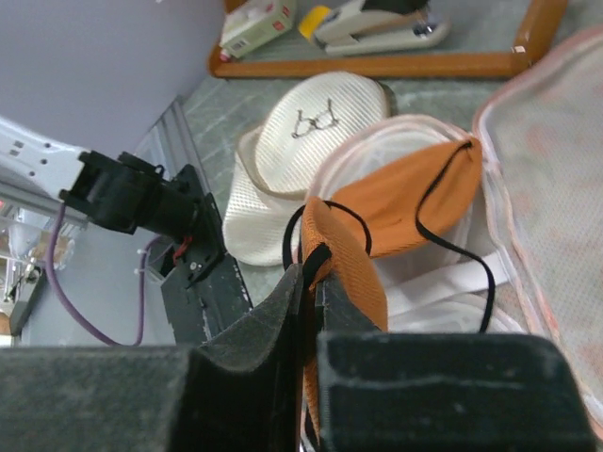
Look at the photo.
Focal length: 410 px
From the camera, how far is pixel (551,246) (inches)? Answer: Pixel (551,246) sits about 10.5 inches away.
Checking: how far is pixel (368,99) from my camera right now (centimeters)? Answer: Depth: 41.0 centimeters.
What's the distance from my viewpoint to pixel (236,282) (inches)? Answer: Around 18.6 inches.
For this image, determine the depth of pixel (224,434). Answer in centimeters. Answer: About 4.3 centimeters from the camera.
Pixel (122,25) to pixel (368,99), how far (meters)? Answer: ~0.457 meters
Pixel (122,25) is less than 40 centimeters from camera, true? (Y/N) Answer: N
